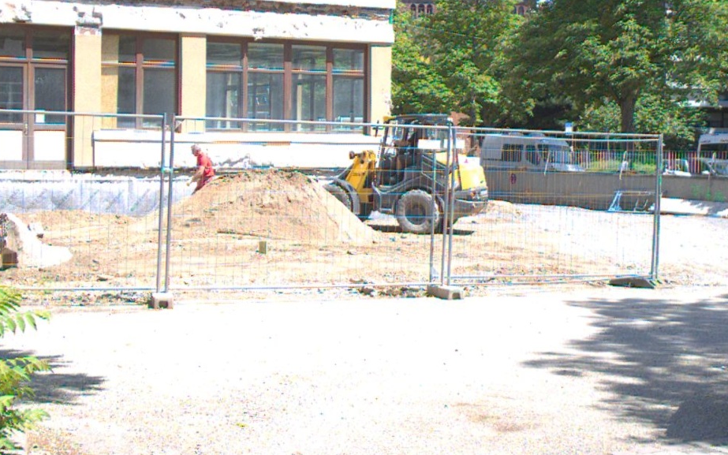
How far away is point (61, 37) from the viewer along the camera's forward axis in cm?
3849

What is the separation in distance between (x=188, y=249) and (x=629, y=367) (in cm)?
1232

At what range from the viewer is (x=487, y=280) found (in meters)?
17.3

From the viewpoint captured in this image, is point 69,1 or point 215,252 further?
point 69,1

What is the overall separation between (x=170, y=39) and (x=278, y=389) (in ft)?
85.9

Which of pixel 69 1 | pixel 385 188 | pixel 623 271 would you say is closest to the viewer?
pixel 623 271

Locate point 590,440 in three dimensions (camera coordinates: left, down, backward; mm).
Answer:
(-1316, 1174, -7443)

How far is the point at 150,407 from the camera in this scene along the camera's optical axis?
827 cm

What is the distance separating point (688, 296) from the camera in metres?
15.8

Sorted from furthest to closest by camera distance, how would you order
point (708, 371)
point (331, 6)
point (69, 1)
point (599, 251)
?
point (331, 6) → point (69, 1) → point (599, 251) → point (708, 371)

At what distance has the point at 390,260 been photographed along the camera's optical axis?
788 inches

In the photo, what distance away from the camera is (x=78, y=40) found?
32713 millimetres

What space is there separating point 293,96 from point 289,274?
1877cm

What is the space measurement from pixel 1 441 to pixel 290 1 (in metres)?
30.5

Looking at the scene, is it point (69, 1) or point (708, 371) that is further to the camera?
point (69, 1)

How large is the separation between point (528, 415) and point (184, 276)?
8.93m

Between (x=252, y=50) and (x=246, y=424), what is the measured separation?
30.2 m

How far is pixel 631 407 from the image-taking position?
8458mm

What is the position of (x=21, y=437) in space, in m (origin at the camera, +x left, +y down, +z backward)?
(1.83, 1.07, -6.90)

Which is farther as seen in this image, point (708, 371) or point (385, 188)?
point (385, 188)

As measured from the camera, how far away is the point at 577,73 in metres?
47.9

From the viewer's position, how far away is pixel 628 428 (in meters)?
7.69

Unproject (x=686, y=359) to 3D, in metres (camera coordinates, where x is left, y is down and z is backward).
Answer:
(-2.67, 1.04, -10.57)
